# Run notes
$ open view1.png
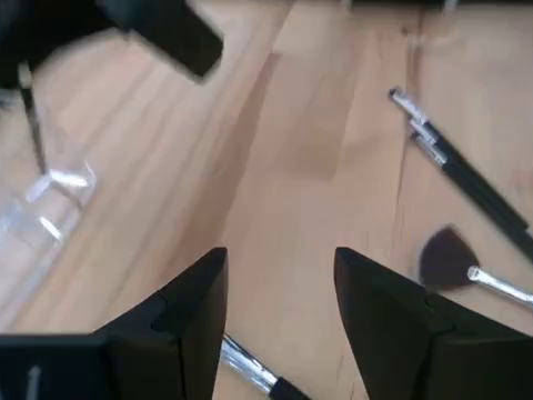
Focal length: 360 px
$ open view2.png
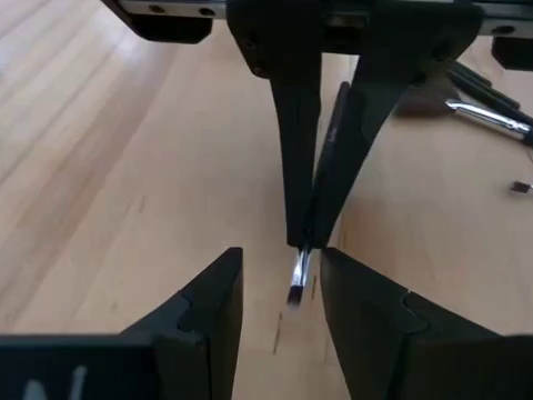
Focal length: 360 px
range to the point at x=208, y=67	9.0 inches
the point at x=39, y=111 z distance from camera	7.8 inches
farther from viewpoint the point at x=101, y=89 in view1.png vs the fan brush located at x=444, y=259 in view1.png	The point at x=101, y=89 in view1.png
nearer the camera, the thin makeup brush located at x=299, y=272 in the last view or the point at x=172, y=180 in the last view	The thin makeup brush located at x=299, y=272 in the last view
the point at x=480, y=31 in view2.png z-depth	4.9 inches
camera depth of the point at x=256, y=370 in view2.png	4.5 inches
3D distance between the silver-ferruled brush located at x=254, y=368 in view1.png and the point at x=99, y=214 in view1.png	6.3 inches
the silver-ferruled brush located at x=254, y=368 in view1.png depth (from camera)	7.6 inches
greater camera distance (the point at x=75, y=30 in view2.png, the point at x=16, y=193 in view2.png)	The point at x=75, y=30 in view2.png
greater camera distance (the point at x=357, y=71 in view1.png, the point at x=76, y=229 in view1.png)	The point at x=357, y=71 in view1.png
